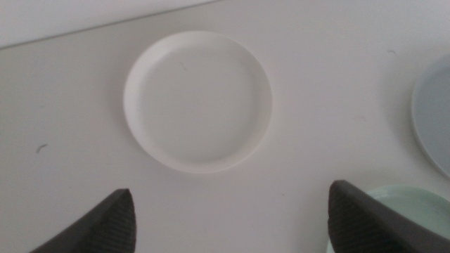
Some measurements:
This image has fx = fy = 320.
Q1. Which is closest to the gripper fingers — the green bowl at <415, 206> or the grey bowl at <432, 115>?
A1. The green bowl

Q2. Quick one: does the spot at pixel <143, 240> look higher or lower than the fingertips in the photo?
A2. Lower

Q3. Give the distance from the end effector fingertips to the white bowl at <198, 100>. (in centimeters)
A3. 30.9 centimeters

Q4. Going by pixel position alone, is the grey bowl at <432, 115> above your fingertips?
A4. Yes

